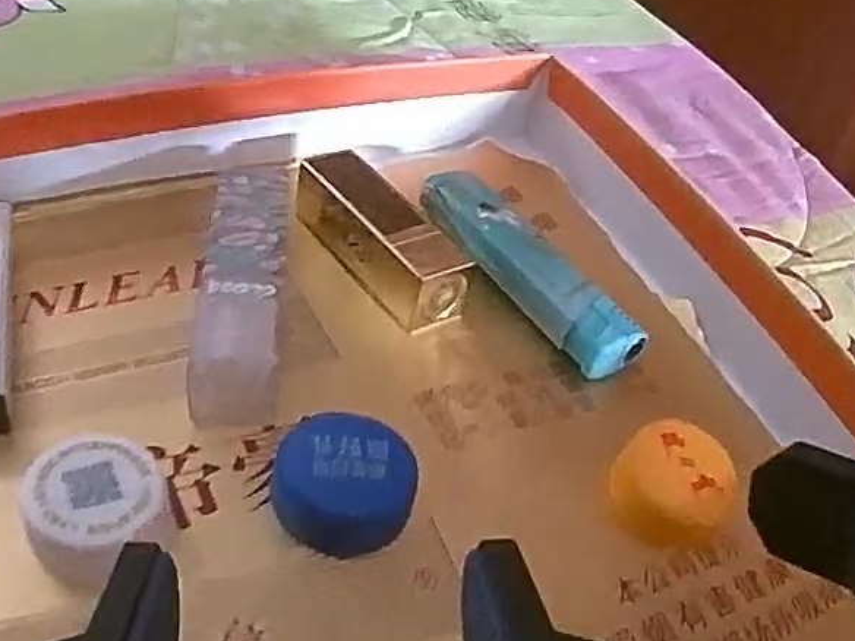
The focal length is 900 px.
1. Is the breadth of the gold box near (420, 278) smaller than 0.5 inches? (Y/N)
N.
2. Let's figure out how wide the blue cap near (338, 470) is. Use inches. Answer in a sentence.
To grasp the blue cap near (338, 470), the gripper must open about 1.1 inches.
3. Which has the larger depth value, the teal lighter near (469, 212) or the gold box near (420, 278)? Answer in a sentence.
Measured from the camera, the farther of the teal lighter near (469, 212) and the gold box near (420, 278) is the teal lighter.
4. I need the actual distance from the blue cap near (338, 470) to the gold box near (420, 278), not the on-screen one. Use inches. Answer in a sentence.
Going straight from the blue cap near (338, 470) to the gold box near (420, 278) covers 2.4 inches.
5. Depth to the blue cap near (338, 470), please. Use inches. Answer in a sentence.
From the viewpoint of this photo, the blue cap near (338, 470) is 7.0 inches away.
